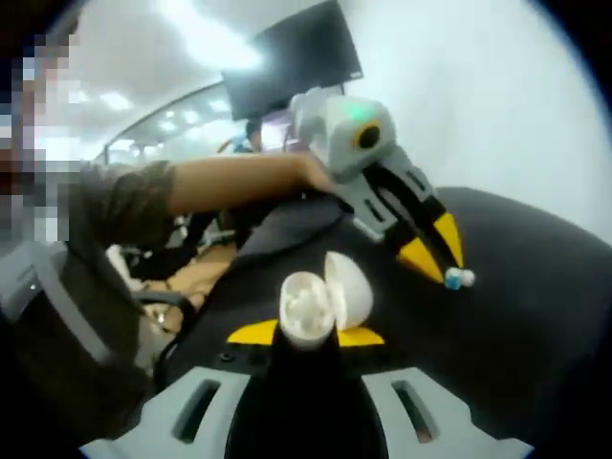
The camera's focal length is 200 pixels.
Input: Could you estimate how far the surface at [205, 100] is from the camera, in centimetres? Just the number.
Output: 225.1
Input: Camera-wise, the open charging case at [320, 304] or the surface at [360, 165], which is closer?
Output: open charging case at [320, 304]
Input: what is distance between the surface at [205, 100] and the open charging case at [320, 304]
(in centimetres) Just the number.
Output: 325.5
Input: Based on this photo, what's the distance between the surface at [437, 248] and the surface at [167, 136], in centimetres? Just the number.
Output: 355.3
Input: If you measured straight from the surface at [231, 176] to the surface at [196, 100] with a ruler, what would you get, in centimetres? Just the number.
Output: 310.7
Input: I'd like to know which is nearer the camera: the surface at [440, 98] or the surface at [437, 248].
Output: surface at [437, 248]
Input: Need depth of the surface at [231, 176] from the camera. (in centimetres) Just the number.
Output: 26.0
